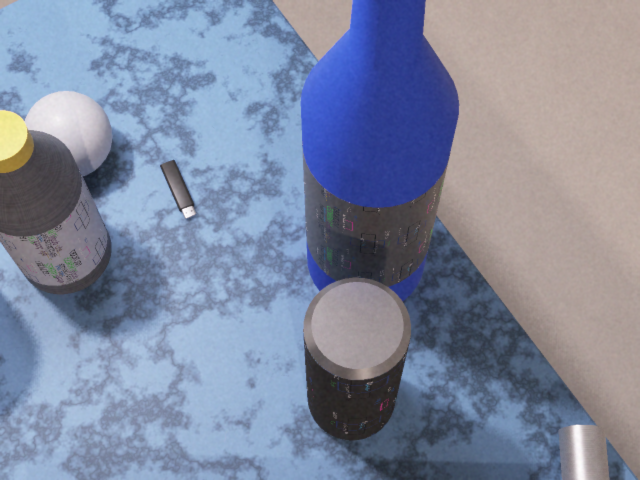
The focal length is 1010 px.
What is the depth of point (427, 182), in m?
0.496
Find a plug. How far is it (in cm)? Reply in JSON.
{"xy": [178, 189], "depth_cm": 67.0}
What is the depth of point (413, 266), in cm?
59.6
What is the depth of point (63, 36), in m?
0.727
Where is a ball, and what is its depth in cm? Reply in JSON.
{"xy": [74, 126], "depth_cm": 63.4}
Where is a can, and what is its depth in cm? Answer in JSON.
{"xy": [354, 356], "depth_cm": 48.7}
